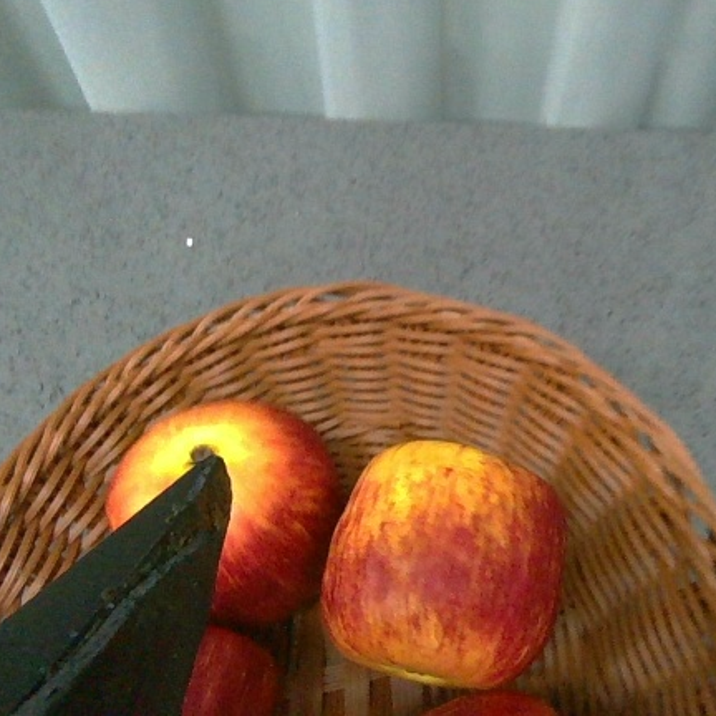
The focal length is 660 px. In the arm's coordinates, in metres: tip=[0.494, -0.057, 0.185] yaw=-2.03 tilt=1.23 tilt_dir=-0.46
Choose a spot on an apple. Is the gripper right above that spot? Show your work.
Apple: pixel (446, 557)
Spot straight below the gripper: (462, 634)
Gap right in the image ~ -0.004 m
Gap up in the image ~ 0.018 m
Image right, in the arm's axes = (cos(yaw), sin(yaw)) = (cos(-2.03), sin(-2.03)) = (-0.443, -0.896)
Image up, in the arm's axes = (-sin(yaw), cos(yaw)) = (0.896, -0.443)
Move = gap right * image right + gap up * image up = -0.004 * (-0.443, -0.896) + 0.018 * (0.896, -0.443) = (0.018, -0.004) m
New position = tip + move = (0.494, -0.057) + (0.018, -0.004) = (0.512, -0.061) m
Length of the move = sqrt(0.018**2 + (-0.004)**2) = 0.018 m
Lined up (within 0.02 m)? 0.018 < 0.02, so yes
